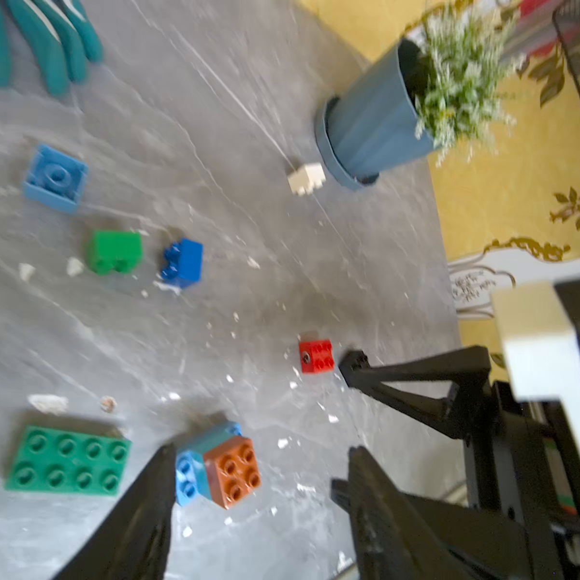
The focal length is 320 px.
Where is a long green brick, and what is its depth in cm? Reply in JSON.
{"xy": [69, 463], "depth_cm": 19.8}
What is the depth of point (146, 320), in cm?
26.4
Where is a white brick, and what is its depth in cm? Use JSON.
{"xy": [307, 179], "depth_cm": 38.6}
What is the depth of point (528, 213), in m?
0.62
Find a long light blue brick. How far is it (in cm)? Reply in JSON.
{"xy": [189, 475], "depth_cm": 24.0}
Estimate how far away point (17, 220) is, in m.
0.22
